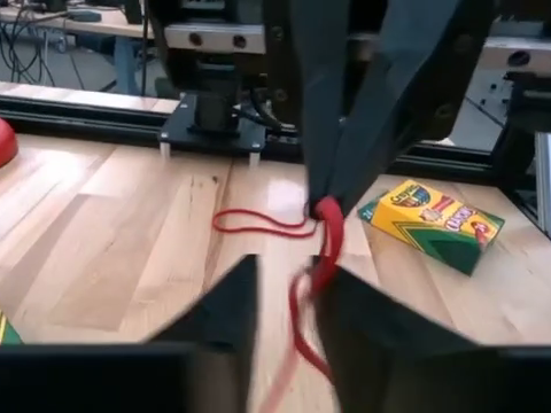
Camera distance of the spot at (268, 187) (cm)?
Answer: That's 40 cm.
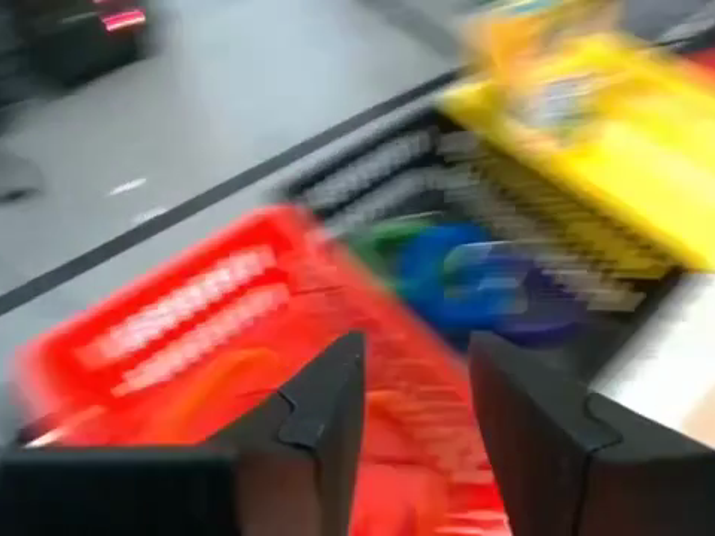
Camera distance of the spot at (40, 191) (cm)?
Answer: That's 172 cm.
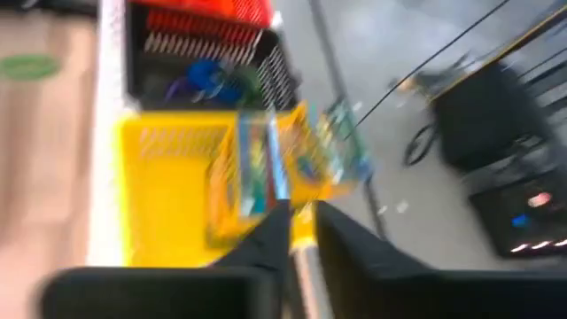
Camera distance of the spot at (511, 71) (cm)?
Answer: That's 187 cm.
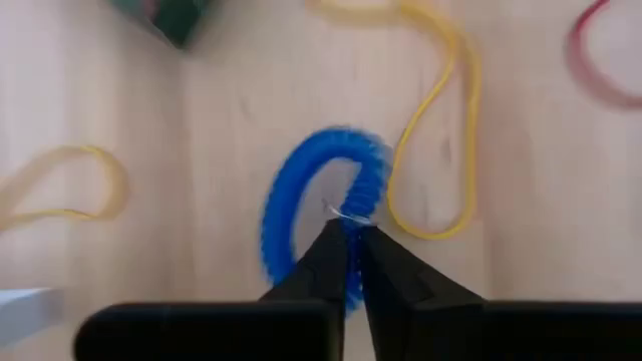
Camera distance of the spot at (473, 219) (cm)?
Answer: That's 13 cm.
